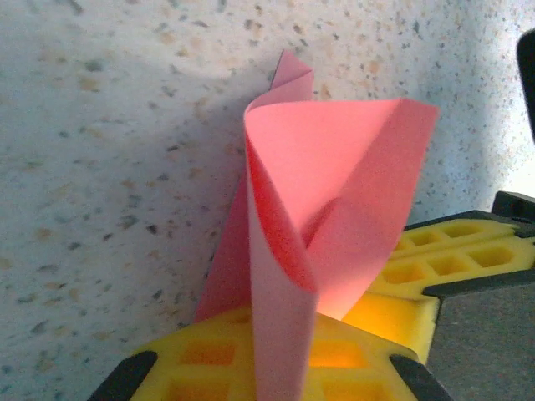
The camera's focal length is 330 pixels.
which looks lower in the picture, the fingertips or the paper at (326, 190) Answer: the fingertips
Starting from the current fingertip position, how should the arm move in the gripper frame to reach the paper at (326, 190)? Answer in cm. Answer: 1.5 cm to the right; 3.4 cm up; 1.5 cm forward
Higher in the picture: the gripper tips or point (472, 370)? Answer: the gripper tips
